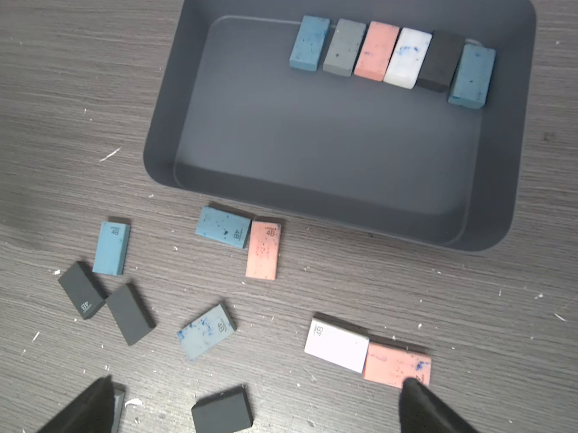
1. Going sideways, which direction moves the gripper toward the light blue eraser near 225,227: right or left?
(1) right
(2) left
2
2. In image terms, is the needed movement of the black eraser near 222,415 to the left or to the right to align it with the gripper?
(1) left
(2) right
2
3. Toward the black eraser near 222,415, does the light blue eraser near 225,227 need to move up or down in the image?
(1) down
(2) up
1
